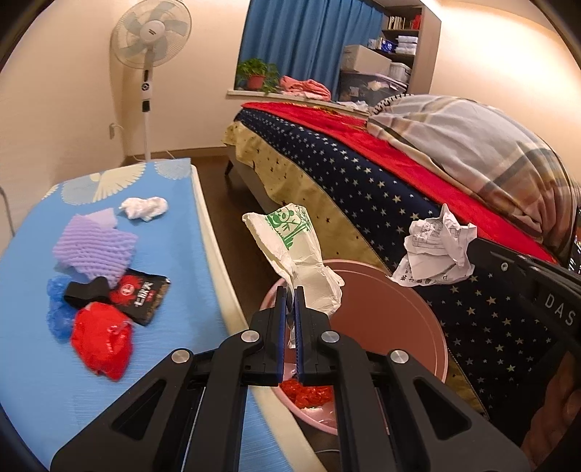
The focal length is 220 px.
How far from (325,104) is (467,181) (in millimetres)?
1648

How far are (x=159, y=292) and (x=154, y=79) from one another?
1461 millimetres

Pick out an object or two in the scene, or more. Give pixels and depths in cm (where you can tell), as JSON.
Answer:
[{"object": "black wrapper", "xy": [142, 294], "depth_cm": 20.9}, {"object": "blue table", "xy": [28, 370]}, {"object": "red wad", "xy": [101, 337]}, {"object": "white tissue", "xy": [145, 207], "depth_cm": 31.2}, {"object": "standing fan", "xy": [149, 50]}, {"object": "pink bin", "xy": [399, 309], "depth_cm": 31.0}]

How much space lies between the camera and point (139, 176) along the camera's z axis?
43.5cm

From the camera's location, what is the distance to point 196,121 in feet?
4.245

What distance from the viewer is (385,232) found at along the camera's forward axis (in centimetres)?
33.1

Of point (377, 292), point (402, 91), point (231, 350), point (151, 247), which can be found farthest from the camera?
point (402, 91)

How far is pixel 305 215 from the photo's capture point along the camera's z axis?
0.571ft

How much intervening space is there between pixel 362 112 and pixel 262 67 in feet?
3.248

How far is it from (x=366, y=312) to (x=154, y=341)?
0.315 m

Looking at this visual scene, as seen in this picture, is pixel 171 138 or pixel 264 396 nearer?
pixel 264 396

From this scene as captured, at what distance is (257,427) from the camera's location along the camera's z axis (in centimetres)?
13.0

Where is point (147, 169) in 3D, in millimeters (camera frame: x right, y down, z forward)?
(-361, -172, 464)

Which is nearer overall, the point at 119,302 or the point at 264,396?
the point at 264,396

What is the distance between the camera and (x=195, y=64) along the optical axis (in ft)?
3.359

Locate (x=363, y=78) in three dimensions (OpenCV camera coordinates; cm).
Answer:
(75.3, -165.6, 181.4)

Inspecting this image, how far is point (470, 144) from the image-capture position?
0.925 feet

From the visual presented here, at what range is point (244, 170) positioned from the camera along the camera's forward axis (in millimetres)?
934
